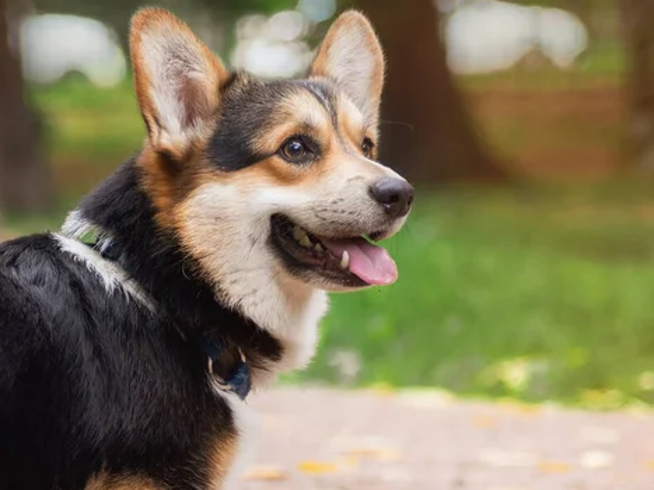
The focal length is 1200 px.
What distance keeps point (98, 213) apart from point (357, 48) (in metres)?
1.29

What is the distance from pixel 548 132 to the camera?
24.1 metres

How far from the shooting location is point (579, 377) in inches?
339

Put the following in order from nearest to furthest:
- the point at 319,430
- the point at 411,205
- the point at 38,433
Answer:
the point at 38,433 < the point at 411,205 < the point at 319,430

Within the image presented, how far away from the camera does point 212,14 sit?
21.5m

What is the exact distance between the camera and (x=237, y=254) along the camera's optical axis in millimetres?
3818

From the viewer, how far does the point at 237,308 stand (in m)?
3.83

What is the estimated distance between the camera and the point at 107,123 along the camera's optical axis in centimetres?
3013

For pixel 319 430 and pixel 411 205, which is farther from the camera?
pixel 319 430

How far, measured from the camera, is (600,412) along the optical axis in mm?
7600

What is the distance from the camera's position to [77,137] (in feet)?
90.5

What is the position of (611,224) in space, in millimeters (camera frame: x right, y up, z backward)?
(3336, 239, -14206)

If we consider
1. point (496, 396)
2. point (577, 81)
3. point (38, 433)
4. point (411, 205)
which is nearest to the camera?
point (38, 433)

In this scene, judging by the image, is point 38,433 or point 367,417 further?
point 367,417

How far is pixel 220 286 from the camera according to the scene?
3799 millimetres

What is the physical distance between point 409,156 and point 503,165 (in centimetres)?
156

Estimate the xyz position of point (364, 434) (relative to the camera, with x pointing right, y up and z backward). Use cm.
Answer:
(21, -107, -683)

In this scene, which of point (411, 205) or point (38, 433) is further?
point (411, 205)

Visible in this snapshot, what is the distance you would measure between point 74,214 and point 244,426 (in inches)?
34.2

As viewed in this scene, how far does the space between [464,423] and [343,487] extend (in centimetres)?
171

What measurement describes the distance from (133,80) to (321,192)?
0.69m

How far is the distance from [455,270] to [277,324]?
7.30 m

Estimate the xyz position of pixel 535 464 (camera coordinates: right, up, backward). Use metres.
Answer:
(1.06, -1.11, -6.13)
